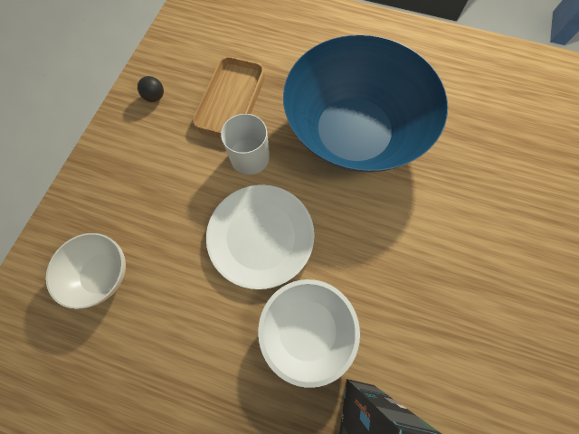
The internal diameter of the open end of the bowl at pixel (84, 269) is 8.0 cm.
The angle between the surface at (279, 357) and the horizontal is 61 degrees.
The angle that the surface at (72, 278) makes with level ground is 44 degrees.
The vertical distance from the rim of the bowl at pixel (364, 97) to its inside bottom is 6.4 cm.
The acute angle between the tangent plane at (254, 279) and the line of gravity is 68 degrees.
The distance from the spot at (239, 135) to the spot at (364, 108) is 18.0 cm.
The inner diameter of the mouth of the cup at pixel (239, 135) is 5.2 cm.
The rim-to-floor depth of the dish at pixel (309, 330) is 2.9 cm.
